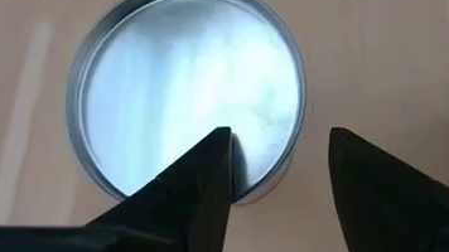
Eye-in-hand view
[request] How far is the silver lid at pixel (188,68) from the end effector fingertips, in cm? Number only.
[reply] 3.4
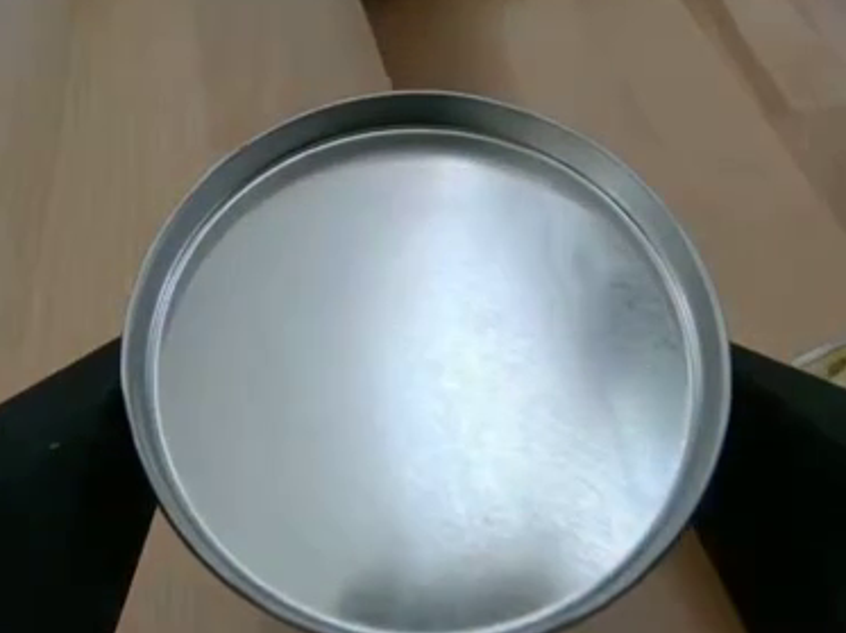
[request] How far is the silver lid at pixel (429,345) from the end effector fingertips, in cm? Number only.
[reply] 2.0
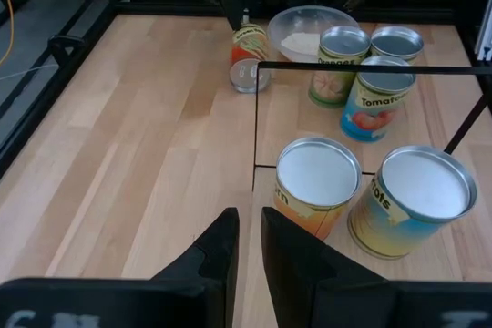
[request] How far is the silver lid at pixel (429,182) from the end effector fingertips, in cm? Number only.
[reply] 19.9
